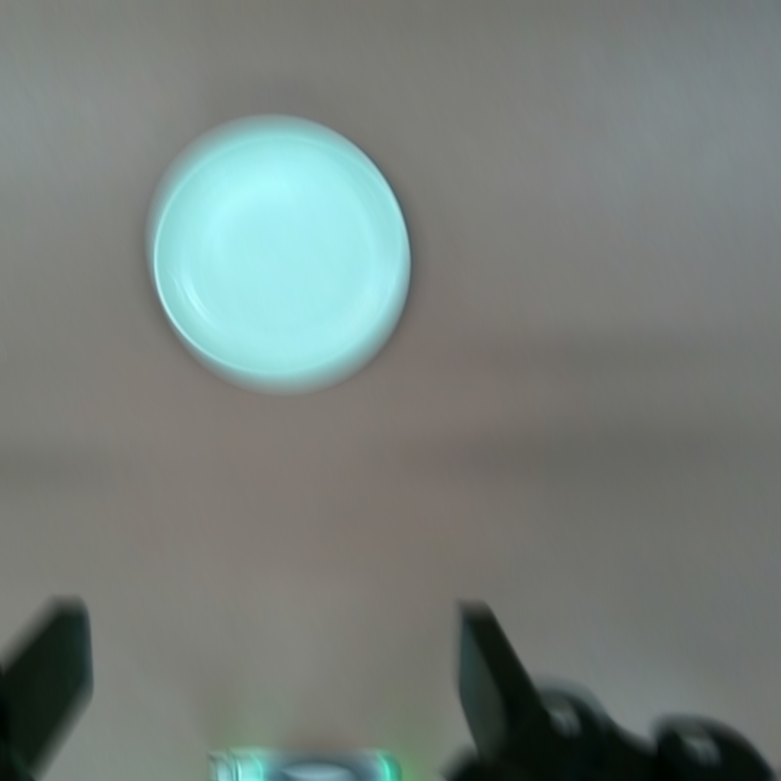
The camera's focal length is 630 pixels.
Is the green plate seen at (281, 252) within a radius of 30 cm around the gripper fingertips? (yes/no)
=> No
